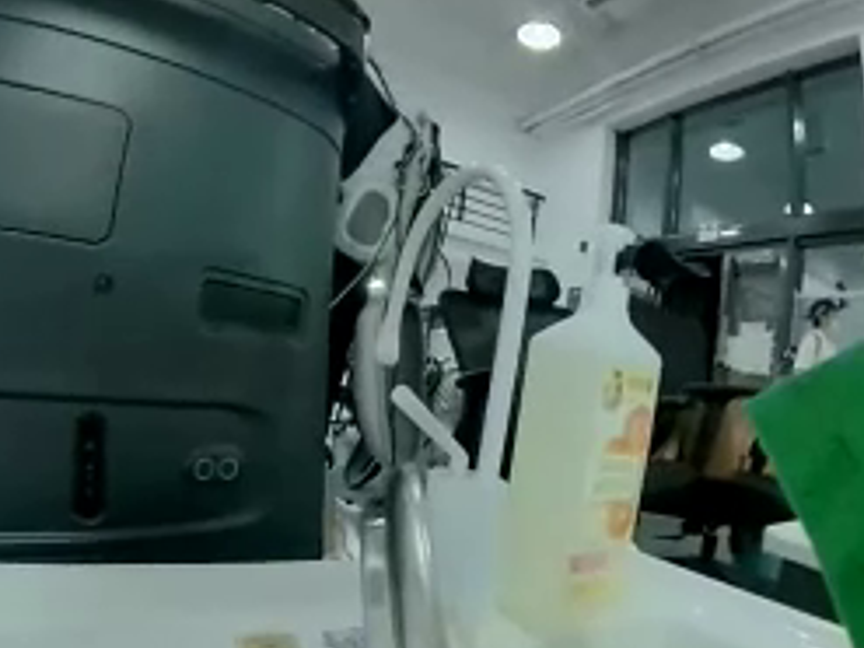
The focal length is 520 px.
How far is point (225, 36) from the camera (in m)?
0.44
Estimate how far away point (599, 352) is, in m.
0.36
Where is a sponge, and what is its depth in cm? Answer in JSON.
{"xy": [841, 439], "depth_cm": 20.6}
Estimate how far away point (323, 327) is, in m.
0.59
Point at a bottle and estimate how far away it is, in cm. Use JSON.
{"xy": [592, 373], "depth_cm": 35.5}
